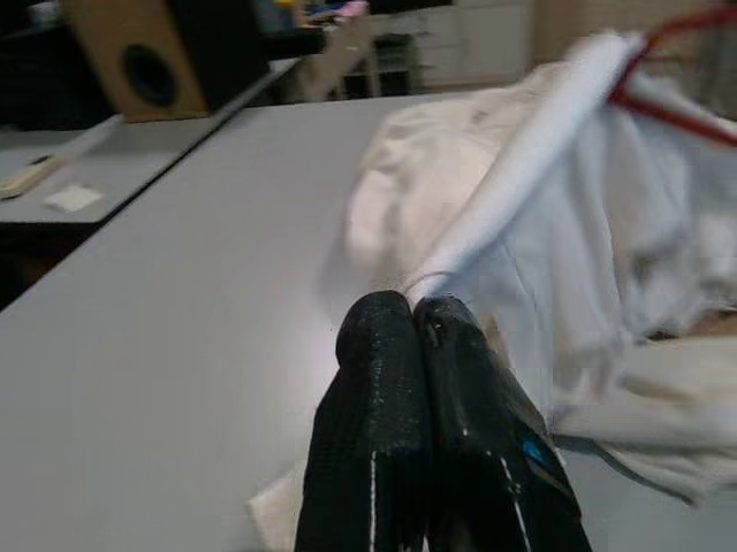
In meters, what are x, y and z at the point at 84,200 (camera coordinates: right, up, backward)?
(-0.428, 0.122, -0.688)

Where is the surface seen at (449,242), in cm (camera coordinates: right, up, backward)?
(1.9, 1.0, -11.3)

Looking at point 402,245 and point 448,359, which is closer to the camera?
point 448,359

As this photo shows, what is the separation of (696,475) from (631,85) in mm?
208

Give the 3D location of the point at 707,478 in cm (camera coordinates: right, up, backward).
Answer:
(17.9, -10.5, -24.9)

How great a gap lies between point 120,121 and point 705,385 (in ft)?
3.469

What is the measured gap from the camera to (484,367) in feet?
0.225

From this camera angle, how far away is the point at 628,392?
0.879ft

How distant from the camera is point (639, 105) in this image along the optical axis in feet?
0.777

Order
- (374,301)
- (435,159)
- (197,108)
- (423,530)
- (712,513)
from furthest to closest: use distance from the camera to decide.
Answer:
(197,108) → (435,159) → (712,513) → (374,301) → (423,530)

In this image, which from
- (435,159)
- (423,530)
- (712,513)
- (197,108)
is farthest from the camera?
(197,108)

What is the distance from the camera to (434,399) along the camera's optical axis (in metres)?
0.065

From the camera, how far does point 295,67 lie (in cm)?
111.3

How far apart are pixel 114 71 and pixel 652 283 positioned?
97.9 centimetres

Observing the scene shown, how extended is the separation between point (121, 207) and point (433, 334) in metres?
0.707

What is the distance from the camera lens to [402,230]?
0.299 metres

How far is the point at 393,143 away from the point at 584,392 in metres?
0.260

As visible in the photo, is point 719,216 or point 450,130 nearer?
point 719,216

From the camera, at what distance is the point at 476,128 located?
1.578ft

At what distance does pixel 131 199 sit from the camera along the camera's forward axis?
2.246 feet

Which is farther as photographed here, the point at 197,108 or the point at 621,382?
the point at 197,108

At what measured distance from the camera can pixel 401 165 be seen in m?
0.375

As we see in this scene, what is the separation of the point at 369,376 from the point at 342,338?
19 mm
